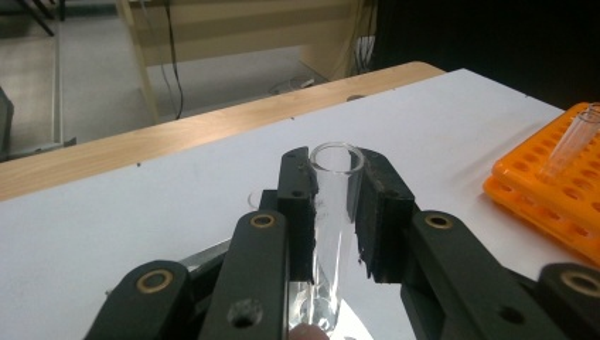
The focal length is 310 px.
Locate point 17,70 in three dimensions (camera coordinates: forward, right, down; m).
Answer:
(2.085, -1.922, -0.678)

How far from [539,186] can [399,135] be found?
0.17 meters

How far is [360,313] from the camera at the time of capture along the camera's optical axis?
0.22 metres

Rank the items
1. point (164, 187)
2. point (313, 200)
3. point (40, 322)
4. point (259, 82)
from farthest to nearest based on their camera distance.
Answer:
point (259, 82) → point (164, 187) → point (40, 322) → point (313, 200)

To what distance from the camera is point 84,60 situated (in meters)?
2.27

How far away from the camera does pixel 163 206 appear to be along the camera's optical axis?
0.29 m

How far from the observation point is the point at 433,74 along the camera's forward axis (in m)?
0.62

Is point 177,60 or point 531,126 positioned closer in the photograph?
point 531,126

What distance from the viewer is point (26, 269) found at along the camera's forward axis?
231 mm

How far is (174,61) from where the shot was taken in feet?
4.55

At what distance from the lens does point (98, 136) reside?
1538mm

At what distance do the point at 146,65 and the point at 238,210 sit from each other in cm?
133.9

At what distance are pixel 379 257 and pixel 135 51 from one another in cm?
152.1

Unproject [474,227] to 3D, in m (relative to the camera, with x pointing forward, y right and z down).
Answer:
(0.290, 0.168, 0.055)

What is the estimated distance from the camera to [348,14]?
1.72m

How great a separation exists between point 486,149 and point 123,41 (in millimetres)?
3020

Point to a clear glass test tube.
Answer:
[334,213]

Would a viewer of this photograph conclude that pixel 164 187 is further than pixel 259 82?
No
